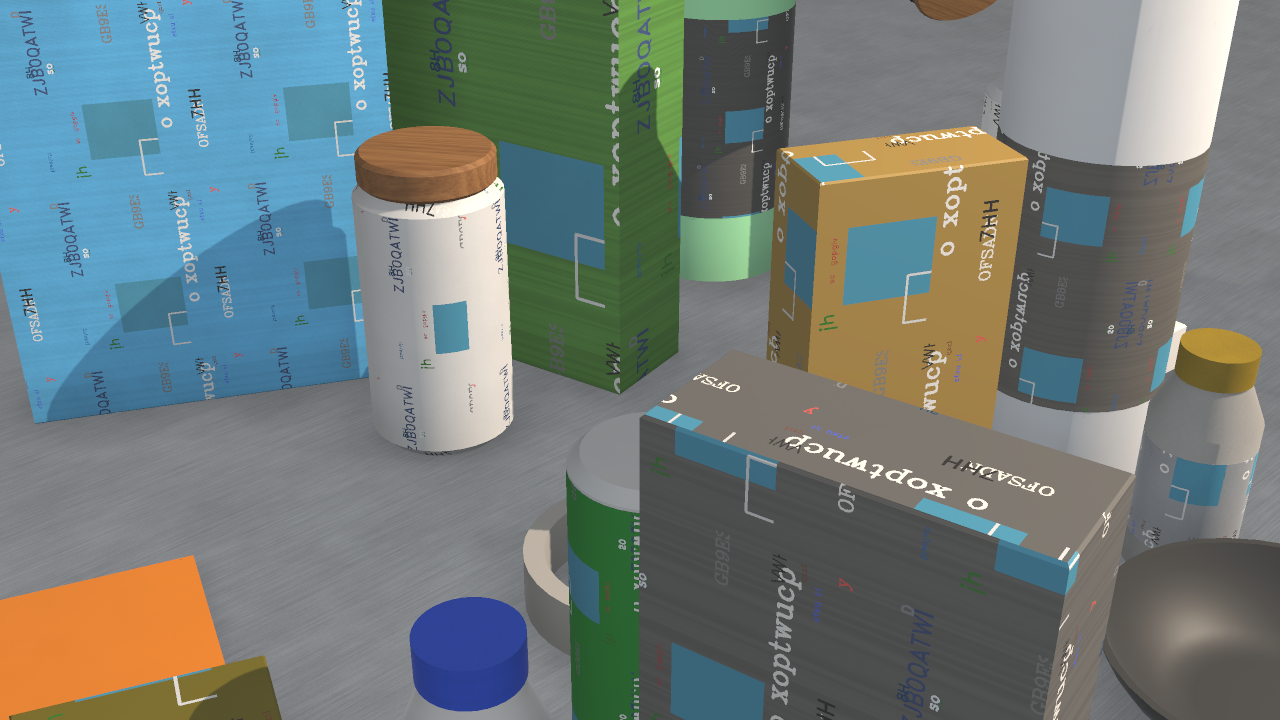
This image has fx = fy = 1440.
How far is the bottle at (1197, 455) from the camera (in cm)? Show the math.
Physical size ≈ 8.6 cm
Edge pixels: (1181, 540), (1223, 329)
Apparent size = √((1223 − 1181)² + (540 − 329)²) = 215 px
Distance = focal length × physical size ÷ apparent size = 1440 × 8.6 ÷ 215 = 57.6 cm
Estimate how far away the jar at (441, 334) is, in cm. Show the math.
Physical size ≈ 15.1 cm
Edge pixels: (421, 126), (453, 453)
Apparent size = √((453 − 421)² + (453 − 126)²) = 329 px
Distance = focal length × physical size ÷ apparent size = 1440 × 15.1 ÷ 329 = 66.1 cm
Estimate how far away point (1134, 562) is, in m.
0.552
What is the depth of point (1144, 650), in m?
0.539
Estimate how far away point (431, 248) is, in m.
0.623
